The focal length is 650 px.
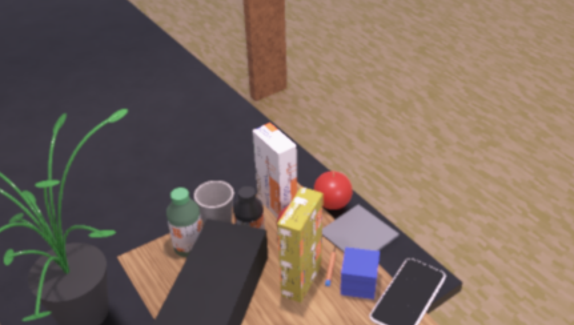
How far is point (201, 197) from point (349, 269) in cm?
31.8

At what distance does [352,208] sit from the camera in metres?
1.291

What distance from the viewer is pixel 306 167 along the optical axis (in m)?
1.390

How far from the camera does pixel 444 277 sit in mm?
1142

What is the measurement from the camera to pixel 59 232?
998 millimetres

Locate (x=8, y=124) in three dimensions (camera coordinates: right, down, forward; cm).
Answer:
(-64.3, -8.7, 153.0)

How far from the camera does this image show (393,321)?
1.074m

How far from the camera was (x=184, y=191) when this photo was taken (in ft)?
3.755

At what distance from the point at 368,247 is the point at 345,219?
0.271 feet

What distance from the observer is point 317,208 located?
1.058 meters

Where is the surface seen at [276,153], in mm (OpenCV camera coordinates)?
(-18, -15, 1159)

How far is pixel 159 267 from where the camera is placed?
3.902ft
